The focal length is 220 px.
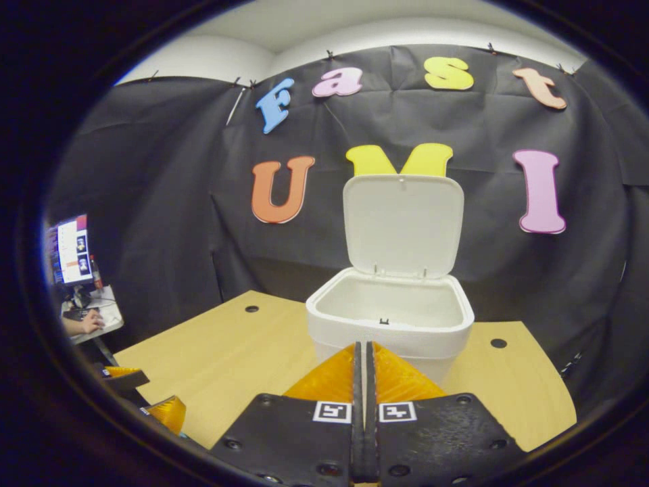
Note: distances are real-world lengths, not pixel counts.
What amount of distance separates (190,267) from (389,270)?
3.157 ft

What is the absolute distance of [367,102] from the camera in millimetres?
655

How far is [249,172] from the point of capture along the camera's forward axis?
924 mm

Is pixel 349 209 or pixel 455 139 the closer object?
pixel 349 209

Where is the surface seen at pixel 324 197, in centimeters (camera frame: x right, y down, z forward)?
(-0.3, -18.6, 76.7)

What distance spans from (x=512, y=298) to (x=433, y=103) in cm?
82.1

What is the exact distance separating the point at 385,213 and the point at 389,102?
1.995ft

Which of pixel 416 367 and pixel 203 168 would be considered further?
pixel 203 168

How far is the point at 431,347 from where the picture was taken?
0.580 ft

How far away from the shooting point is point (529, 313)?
17.44 inches

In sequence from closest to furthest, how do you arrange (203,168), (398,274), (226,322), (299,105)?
(398,274), (226,322), (299,105), (203,168)

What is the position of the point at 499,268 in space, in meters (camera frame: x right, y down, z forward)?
(0.518, 0.084, 0.488)

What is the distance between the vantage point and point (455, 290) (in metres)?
0.277

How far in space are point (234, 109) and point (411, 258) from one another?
4.310 feet

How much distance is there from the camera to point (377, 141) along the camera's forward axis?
2.139 ft

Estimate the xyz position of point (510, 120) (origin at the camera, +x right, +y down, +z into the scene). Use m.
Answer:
(0.576, -0.491, 0.394)

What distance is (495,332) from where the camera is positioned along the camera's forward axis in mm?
472

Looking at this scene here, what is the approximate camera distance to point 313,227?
79.7cm

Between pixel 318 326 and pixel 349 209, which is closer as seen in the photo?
pixel 318 326

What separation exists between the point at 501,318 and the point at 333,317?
0.678 metres

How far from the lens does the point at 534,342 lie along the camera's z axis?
34.5 centimetres

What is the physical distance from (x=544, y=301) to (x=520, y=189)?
442mm

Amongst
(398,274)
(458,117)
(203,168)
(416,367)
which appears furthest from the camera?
(203,168)
